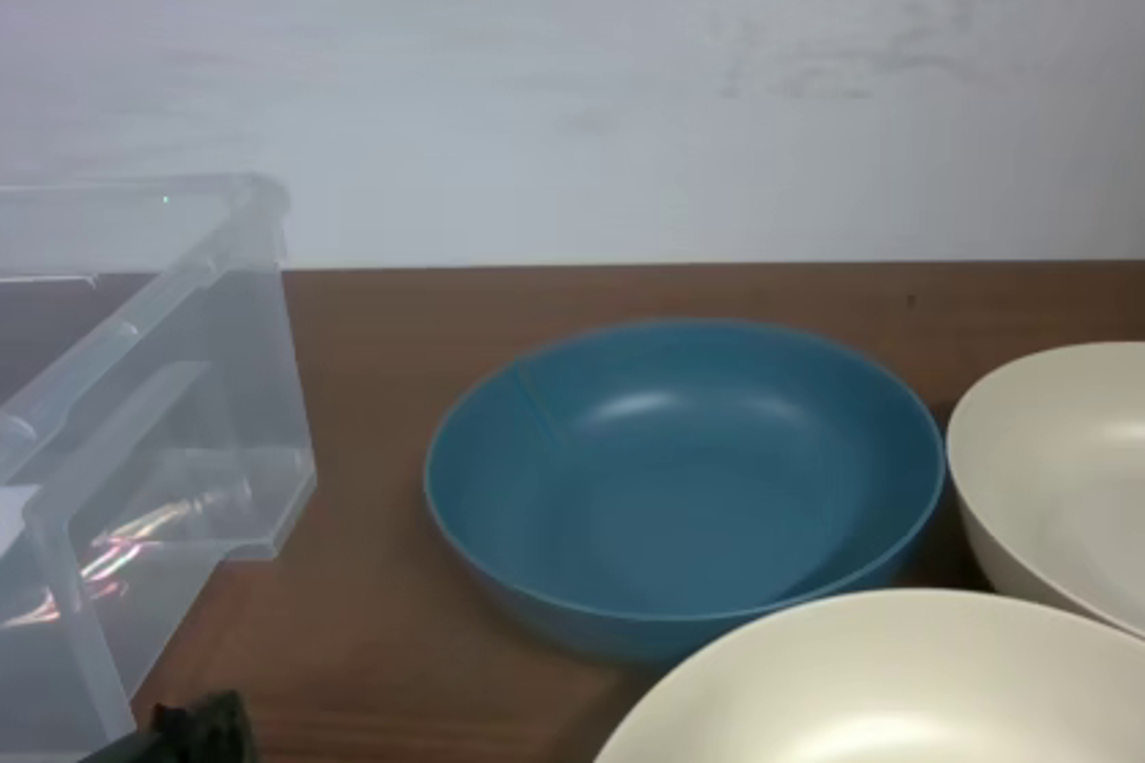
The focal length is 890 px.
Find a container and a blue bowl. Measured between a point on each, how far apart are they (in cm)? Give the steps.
Container: pixel (66, 444), depth ≈ 25.6 cm
Blue bowl: pixel (684, 471), depth ≈ 41.0 cm
Difference across the image ≈ 18.1 cm
Depth difference = 41.0 - 25.6 = 15.4 cm
Straight-line distance = sqrt(difference across the image^2 + depth difference^2) = sqrt(18.1^2 + 15.4^2) = 23.8 cm
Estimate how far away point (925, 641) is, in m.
0.28
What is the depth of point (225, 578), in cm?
36.0
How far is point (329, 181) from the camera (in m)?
0.60
